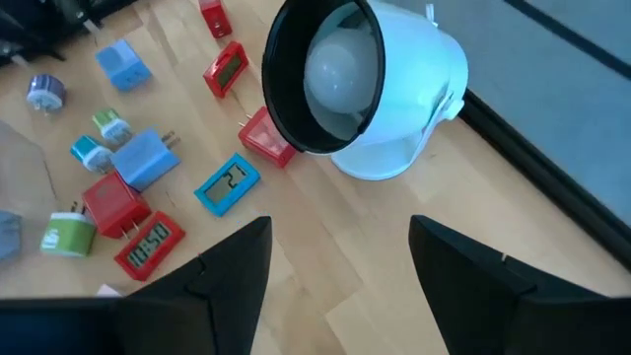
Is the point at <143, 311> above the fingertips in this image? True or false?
false
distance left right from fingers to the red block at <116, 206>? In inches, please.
left: 8.4 in
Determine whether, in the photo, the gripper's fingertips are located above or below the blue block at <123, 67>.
below
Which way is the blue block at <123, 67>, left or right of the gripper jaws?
left
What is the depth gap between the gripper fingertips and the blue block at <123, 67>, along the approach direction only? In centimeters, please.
approx. 32.8 cm
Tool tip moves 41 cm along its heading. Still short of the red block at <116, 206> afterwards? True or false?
false
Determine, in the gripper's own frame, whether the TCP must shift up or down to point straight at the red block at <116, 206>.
down
